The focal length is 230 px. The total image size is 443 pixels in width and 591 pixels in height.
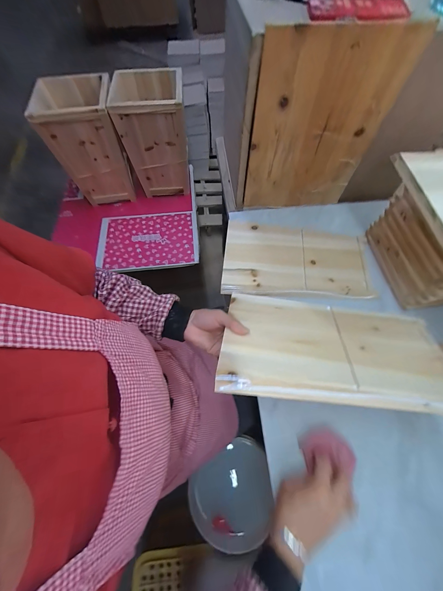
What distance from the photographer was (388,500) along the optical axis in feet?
1.302

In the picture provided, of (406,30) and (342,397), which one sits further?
(406,30)

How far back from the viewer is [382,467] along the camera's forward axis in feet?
1.358

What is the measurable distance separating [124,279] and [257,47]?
1.468 feet

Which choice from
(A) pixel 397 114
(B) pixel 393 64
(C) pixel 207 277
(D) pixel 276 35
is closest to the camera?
(D) pixel 276 35

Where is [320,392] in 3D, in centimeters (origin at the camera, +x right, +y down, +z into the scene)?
(14.0, 13.8, 32.4)

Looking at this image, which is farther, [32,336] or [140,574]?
[140,574]

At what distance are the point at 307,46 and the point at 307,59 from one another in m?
0.017

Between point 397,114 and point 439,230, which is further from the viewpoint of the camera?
point 397,114

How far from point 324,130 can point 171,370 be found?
64.1cm

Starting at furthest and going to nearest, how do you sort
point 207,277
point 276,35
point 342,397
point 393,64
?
point 207,277
point 393,64
point 276,35
point 342,397

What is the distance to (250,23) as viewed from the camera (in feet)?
1.691

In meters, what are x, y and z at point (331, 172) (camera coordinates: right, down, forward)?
(0.288, -0.323, 0.600)

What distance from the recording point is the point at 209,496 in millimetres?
708

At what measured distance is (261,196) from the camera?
65.6cm

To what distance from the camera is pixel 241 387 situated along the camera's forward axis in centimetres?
33.3

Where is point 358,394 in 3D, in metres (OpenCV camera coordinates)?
(0.191, 0.138, 0.320)

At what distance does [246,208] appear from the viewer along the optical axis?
2.254 feet

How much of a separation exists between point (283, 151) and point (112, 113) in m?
0.621

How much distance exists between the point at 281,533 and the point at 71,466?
0.310m

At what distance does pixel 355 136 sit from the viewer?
52.3 cm

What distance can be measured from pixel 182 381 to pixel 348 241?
21.81 inches

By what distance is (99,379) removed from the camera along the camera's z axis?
216 millimetres
